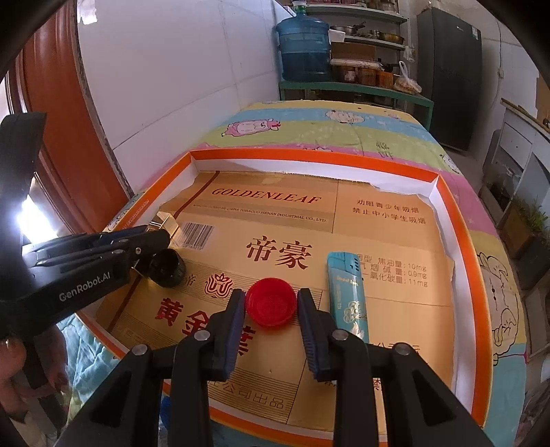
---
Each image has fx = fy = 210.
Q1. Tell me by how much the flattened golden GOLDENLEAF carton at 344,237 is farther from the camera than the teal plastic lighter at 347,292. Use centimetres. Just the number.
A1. 4.1

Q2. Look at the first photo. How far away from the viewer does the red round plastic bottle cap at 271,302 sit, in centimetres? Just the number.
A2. 12.4

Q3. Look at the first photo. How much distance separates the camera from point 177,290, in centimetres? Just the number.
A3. 14.5

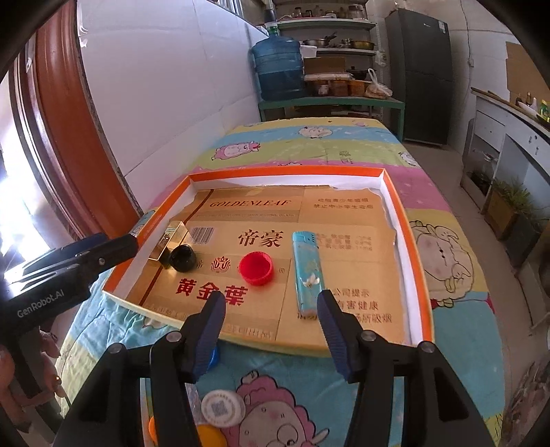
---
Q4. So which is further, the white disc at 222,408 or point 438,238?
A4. point 438,238

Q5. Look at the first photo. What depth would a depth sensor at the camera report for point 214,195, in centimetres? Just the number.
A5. 21.8

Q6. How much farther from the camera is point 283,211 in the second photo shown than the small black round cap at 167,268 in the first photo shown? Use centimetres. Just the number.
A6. 10.5

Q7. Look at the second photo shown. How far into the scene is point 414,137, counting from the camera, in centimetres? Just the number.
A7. 159.1

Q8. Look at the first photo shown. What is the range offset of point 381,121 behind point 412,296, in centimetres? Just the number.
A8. 25.4

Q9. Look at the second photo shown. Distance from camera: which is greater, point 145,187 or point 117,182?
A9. point 145,187

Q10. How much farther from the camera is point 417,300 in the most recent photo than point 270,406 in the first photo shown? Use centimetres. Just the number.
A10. 4.1

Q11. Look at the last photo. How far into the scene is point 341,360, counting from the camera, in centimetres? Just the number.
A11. 7.2

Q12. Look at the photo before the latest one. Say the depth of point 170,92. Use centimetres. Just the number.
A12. 28.1

